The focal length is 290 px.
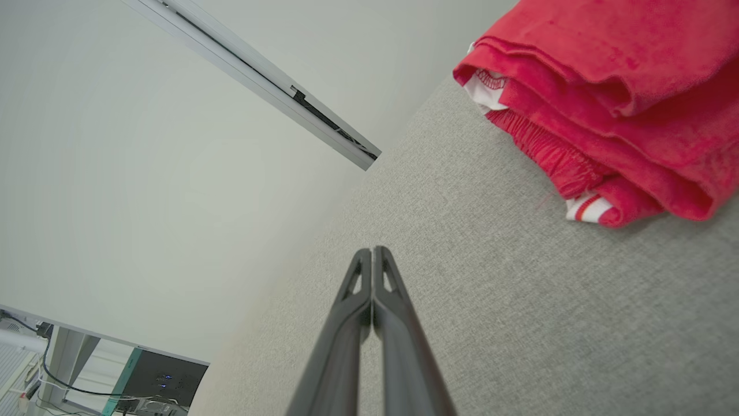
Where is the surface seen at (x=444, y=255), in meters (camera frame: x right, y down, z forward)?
(0.052, 0.019, 0.200)

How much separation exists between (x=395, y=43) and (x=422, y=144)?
0.407m

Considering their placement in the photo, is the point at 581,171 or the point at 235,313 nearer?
the point at 581,171

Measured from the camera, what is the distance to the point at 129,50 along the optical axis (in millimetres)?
528

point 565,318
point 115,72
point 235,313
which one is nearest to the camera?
point 565,318

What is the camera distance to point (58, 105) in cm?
55.1

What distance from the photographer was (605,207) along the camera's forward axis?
0.405 feet

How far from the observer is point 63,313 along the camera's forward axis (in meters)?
0.779

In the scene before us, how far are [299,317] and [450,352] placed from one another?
0.220 metres

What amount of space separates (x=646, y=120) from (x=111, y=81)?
80.1cm

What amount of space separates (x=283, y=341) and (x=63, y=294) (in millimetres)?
851

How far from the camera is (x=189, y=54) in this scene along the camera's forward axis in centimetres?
55.1

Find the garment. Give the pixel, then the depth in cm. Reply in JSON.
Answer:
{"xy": [607, 98], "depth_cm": 11.2}

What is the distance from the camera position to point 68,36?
49.7cm

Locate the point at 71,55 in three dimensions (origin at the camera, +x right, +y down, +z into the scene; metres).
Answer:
(-0.568, -0.328, 0.513)

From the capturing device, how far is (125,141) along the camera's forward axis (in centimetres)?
60.8

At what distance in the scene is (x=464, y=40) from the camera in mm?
596

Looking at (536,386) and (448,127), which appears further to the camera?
(448,127)
